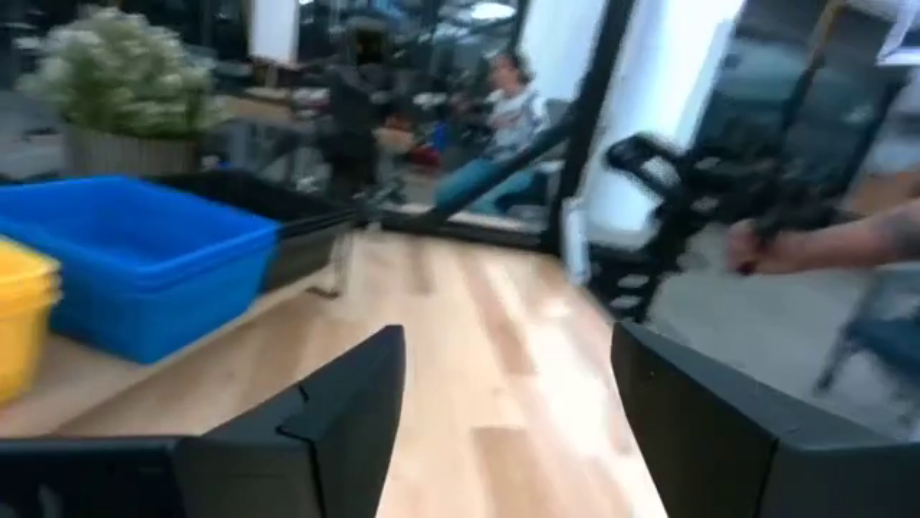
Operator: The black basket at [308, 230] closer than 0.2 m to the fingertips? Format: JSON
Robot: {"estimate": false}
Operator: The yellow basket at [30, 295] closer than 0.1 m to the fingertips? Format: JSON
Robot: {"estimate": false}
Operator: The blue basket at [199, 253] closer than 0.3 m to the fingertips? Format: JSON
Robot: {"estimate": true}
